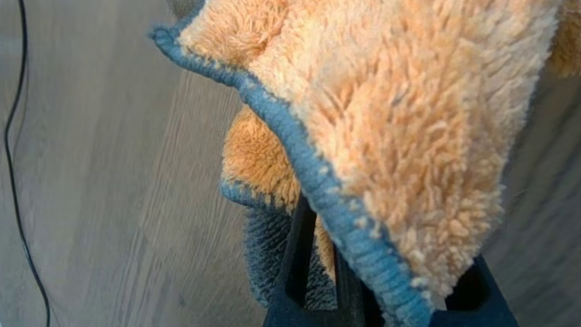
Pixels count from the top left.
Tell me how far into the scene the point at column 569, row 293 sits, measured from the camera. Report lengths in cm. Number only. Answer: 24.0
Guess how far the point at column 85, row 205 is from the lens. Report lengths in cm. Number only. Answer: 67.3
how far apart the point at column 126, row 230 and the point at column 72, row 127
Report lengths in cm. Number only. Answer: 16.4
Is the point at column 567, row 271 or is the point at column 126, row 230 the farther one from the camera? Answer: point at column 126, row 230
